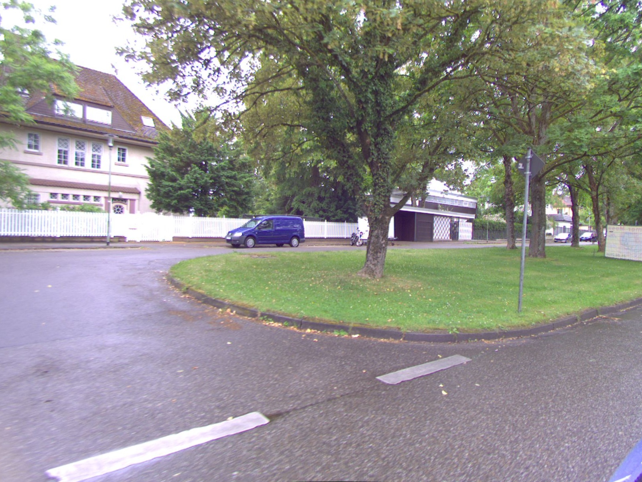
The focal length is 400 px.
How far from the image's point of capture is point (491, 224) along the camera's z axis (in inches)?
1955

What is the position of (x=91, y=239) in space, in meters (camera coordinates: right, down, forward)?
(-11.89, -0.08, 21.20)

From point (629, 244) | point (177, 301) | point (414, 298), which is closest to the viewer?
point (177, 301)

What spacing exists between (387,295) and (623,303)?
17.9 ft

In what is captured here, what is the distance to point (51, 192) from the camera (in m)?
26.2

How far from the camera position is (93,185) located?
27629 millimetres

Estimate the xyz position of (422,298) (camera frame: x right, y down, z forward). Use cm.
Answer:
(212, 115, 824)

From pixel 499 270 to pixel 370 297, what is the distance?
7745 millimetres

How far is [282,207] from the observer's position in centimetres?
3721

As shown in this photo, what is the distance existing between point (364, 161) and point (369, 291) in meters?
3.21

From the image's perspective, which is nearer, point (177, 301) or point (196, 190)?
point (177, 301)

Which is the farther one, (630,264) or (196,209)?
(196,209)

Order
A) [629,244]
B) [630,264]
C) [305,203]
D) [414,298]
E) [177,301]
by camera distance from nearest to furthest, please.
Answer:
[177,301] → [414,298] → [630,264] → [629,244] → [305,203]

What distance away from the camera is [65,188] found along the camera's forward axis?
26590mm

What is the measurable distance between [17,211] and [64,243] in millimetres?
2644

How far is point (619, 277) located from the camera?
12947 millimetres

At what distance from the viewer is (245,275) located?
992cm

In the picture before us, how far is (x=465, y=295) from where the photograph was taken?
8.94 meters

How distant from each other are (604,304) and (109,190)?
29113mm

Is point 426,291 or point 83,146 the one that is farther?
point 83,146

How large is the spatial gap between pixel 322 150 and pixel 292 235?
1389 centimetres

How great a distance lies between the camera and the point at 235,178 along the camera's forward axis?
26213 millimetres

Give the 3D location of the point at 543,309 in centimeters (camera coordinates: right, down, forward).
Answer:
(432, 127, 757)
